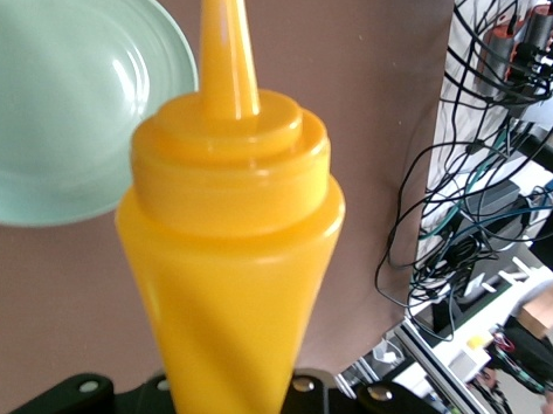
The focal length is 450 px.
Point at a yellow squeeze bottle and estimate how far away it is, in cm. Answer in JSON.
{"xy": [232, 211], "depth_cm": 7.5}
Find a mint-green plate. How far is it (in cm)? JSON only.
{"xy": [42, 56], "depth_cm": 29.8}
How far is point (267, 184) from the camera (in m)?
0.07
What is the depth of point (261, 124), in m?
0.08
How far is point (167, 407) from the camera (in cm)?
11.0
